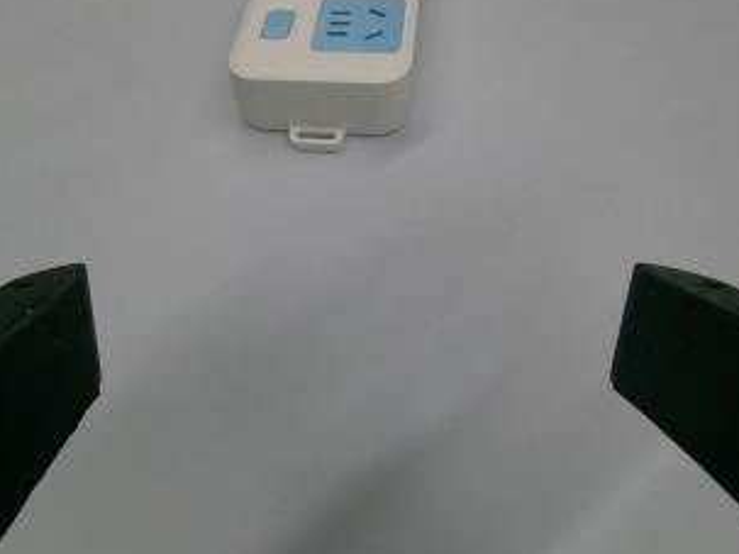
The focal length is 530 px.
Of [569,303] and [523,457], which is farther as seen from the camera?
[569,303]

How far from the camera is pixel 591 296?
181 millimetres

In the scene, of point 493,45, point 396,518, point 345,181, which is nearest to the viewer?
point 396,518

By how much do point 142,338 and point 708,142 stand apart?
0.221m

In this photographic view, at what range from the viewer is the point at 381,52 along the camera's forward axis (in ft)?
0.648

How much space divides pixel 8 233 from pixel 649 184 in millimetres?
244

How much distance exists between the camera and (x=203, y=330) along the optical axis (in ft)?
0.569

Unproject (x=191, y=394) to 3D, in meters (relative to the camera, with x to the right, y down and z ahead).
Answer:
(-0.057, 0.037, 0.163)

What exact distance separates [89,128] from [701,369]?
0.235 meters

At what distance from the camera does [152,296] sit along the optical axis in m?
0.180

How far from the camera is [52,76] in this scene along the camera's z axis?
0.238 metres

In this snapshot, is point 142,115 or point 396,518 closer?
point 396,518

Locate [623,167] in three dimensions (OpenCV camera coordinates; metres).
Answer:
(0.094, -0.041, 0.208)

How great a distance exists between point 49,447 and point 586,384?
0.145 metres

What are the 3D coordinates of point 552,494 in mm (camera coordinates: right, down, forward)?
(50, 60, 150)

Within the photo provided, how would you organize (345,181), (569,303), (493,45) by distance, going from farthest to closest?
(493,45) > (345,181) > (569,303)

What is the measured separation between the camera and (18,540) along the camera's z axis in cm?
14.1

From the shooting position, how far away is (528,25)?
0.248 m

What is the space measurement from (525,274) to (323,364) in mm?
75

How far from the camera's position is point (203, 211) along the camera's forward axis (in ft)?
0.650

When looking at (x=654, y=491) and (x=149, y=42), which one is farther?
(x=149, y=42)

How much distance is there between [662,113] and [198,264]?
0.625 feet

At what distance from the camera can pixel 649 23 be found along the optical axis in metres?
0.248
